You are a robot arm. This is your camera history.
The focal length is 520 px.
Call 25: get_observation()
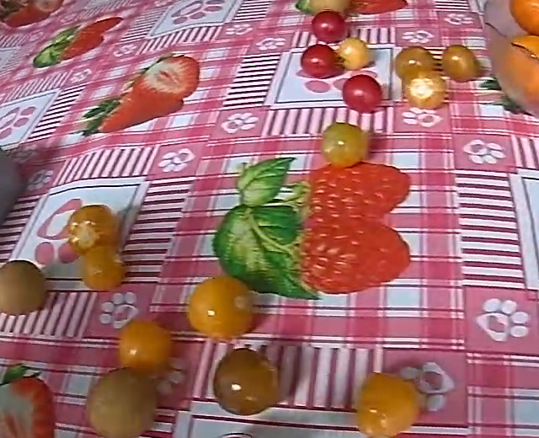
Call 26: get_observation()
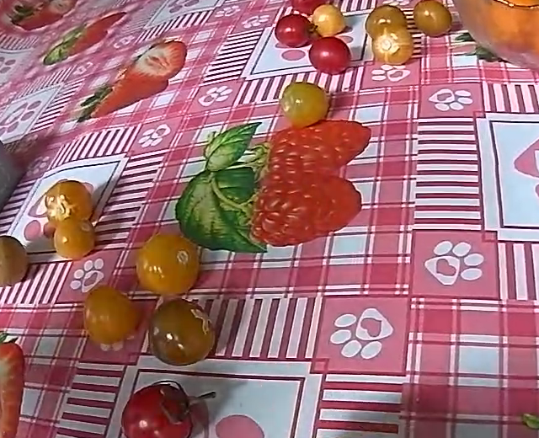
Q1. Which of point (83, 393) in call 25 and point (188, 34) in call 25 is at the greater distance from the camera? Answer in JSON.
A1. {"answer": "point (188, 34) in call 25"}

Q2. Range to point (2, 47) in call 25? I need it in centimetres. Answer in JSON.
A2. {"answer_cm": 50}

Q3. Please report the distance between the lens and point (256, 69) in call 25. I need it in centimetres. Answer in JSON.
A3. {"answer_cm": 33}

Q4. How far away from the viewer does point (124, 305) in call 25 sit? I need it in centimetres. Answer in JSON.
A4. {"answer_cm": 22}

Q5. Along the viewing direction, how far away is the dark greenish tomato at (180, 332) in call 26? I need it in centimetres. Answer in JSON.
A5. {"answer_cm": 16}

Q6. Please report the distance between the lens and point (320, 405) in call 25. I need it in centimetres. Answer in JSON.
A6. {"answer_cm": 17}

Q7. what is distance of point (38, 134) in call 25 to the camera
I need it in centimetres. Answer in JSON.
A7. {"answer_cm": 34}

